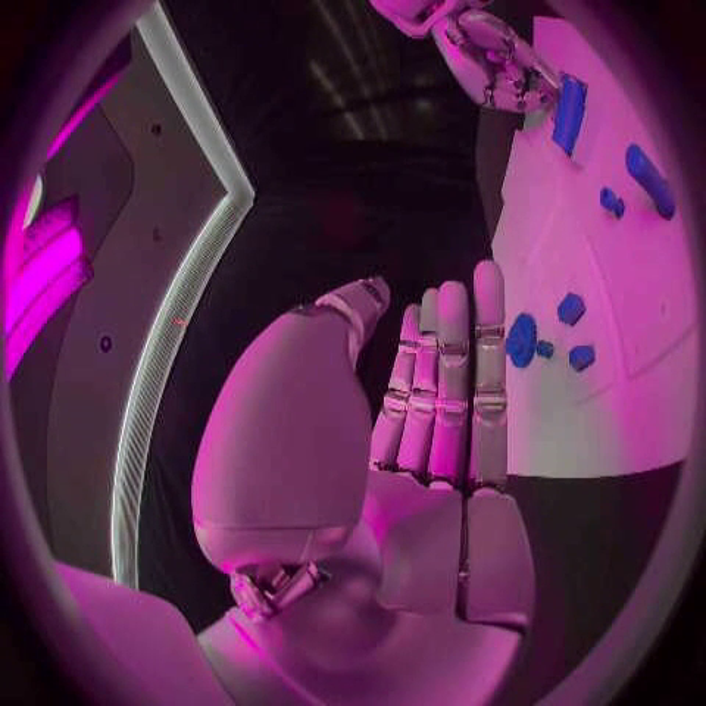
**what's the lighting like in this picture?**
there's a strong pink-magenta cast over most of the scene, with dark areas in the background.

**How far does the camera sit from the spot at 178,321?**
Approx. 1129 mm

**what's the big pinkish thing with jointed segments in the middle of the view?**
a robot hand

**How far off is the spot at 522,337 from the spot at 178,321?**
Approx. 1770 mm

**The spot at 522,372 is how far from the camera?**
Approx. 208 mm

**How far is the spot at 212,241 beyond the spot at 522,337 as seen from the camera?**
Approx. 1124 mm

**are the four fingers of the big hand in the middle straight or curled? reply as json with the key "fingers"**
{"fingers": "straight"}

